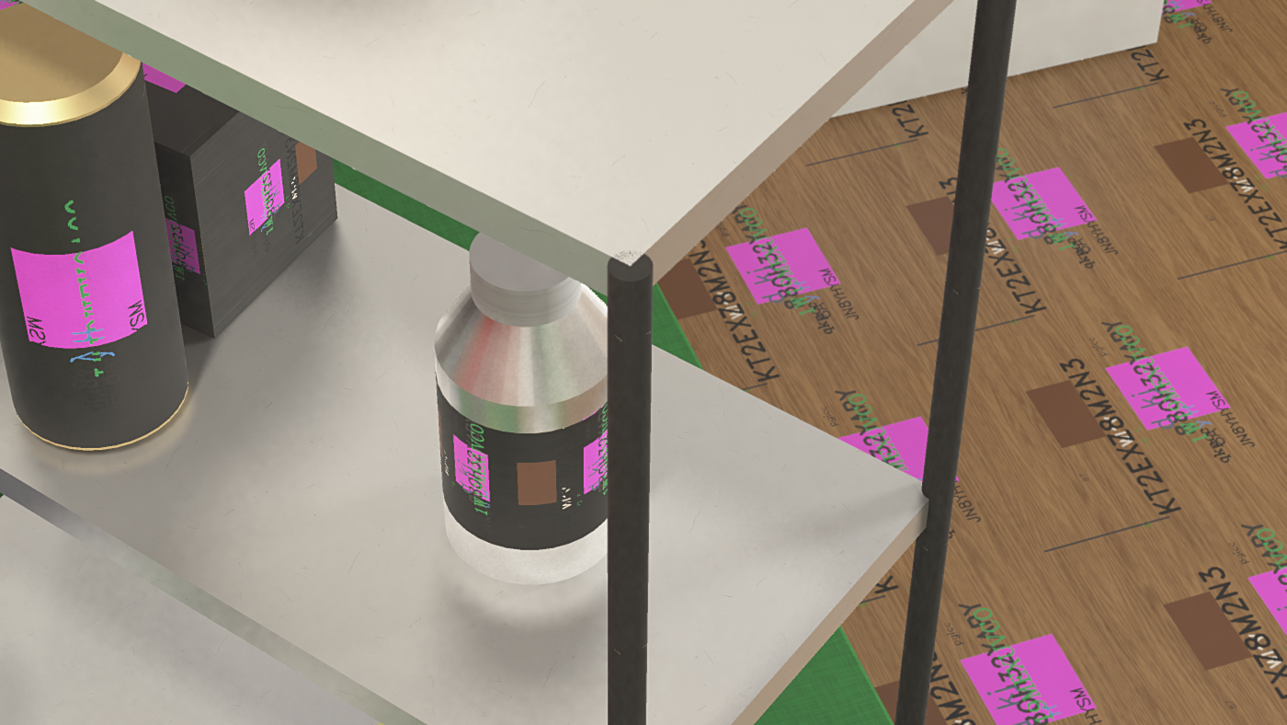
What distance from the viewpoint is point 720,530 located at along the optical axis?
826mm

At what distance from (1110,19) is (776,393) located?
501 mm

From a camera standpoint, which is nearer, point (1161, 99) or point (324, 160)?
point (324, 160)

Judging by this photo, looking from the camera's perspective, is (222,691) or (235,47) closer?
(235,47)

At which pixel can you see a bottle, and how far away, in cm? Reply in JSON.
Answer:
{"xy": [523, 419], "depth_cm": 76.2}

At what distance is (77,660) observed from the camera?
1.05 metres

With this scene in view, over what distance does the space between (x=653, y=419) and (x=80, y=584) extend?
320 mm

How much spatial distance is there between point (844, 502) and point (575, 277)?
23.9 cm

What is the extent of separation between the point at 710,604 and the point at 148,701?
1.036 ft

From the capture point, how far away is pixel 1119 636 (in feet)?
6.38

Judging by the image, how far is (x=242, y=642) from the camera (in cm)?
106.2

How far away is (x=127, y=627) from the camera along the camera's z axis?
106.7cm

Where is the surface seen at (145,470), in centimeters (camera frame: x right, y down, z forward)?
(-14.8, 3.2, 84.1)

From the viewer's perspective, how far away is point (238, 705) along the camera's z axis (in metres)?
1.04

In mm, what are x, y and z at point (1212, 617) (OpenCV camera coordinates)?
(395, 177, 1959)

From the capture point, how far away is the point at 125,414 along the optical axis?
2.737ft

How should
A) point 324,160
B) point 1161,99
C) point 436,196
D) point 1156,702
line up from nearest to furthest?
point 436,196
point 324,160
point 1156,702
point 1161,99

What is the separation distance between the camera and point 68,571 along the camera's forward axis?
1.09 meters
